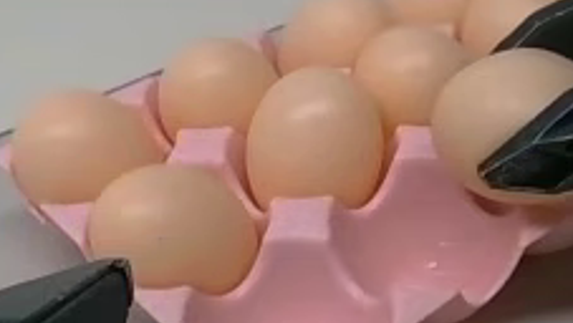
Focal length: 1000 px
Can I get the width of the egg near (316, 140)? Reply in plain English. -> The egg near (316, 140) is roughly 1.5 inches across.
